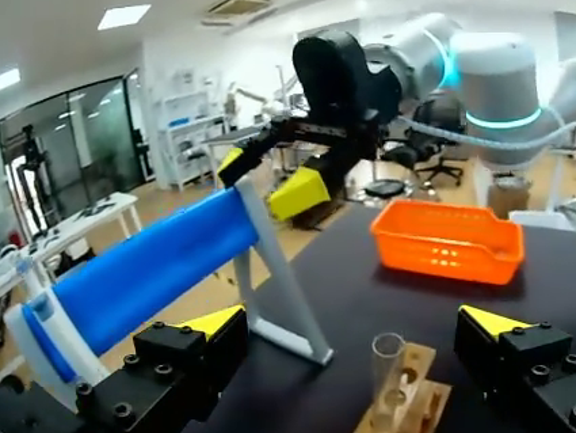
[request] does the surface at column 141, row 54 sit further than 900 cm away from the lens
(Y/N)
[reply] N
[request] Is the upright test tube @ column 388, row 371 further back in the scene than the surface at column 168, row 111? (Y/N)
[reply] N
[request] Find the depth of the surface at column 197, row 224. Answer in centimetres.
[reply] Approximately 27.6 cm.
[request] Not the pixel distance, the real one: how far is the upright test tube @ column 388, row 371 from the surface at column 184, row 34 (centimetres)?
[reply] I get 548.9 cm.
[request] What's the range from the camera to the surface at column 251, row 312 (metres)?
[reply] Approximately 0.456 m.
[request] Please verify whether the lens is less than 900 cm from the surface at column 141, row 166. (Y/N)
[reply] Y
